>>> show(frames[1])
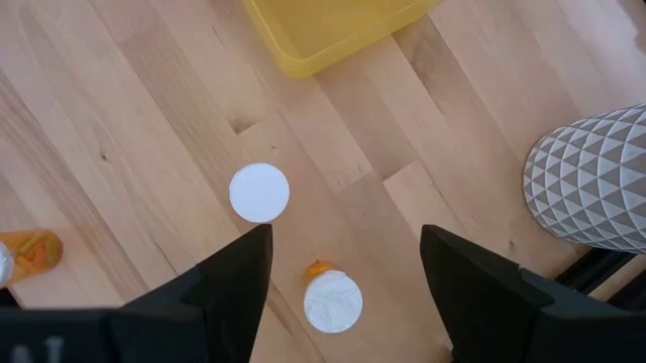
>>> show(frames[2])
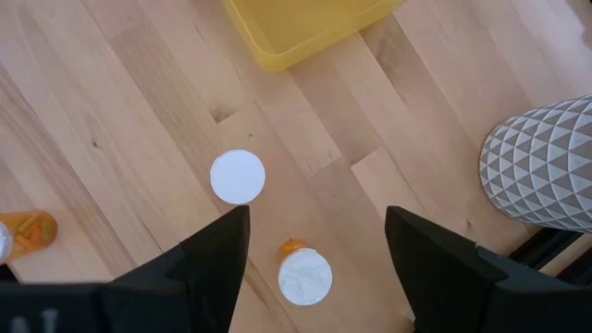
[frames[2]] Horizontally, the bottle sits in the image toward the left.
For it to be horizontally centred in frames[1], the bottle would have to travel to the right.
